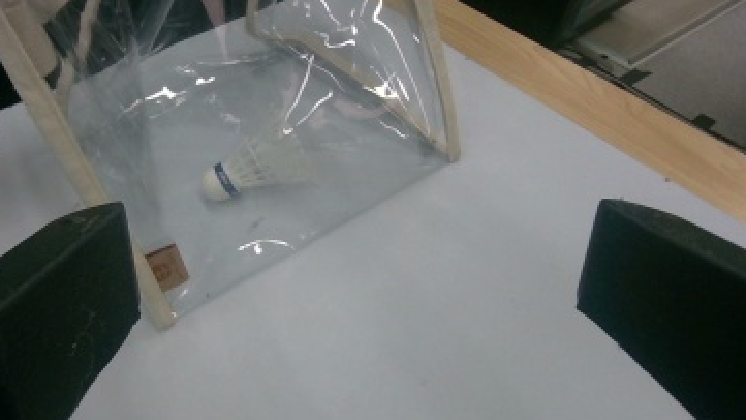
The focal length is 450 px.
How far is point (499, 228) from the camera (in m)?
0.311
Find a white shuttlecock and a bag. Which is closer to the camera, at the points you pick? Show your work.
White shuttlecock: at (269, 160), depth ≈ 35.5 cm
Bag: at (249, 114), depth ≈ 39.3 cm
Depths: 35.5 < 39.3
Closer to the camera: white shuttlecock
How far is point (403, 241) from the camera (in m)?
0.308
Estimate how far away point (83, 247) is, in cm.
7.1
